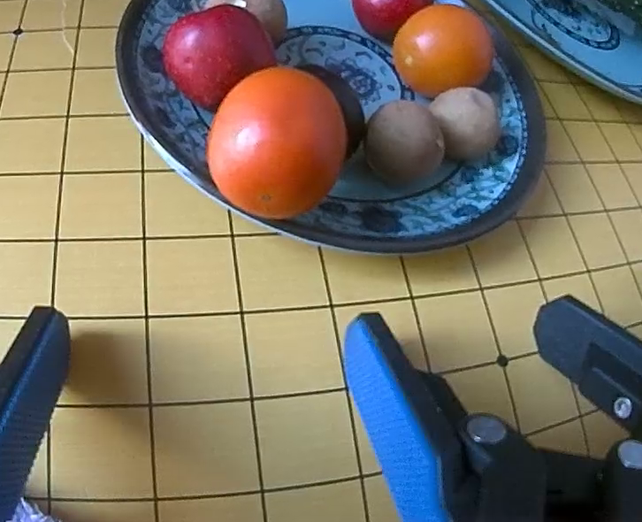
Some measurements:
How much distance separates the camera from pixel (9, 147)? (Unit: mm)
138
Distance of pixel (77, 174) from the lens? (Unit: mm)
140
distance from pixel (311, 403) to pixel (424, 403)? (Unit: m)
0.044
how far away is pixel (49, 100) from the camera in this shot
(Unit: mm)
150
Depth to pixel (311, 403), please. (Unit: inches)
5.0
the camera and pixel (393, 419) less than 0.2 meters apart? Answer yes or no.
yes
